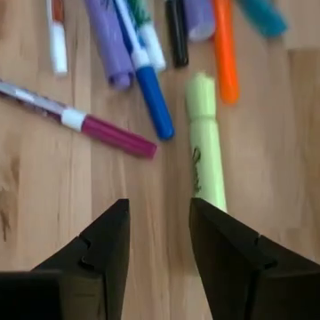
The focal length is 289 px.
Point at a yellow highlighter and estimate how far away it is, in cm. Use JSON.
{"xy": [204, 150], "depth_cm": 16.5}
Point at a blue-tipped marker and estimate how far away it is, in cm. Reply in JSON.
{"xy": [148, 94], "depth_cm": 17.7}
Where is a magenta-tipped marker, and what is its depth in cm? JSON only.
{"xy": [54, 109], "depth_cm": 17.4}
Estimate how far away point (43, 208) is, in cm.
17.3
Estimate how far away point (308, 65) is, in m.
0.192
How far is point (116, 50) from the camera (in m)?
0.178
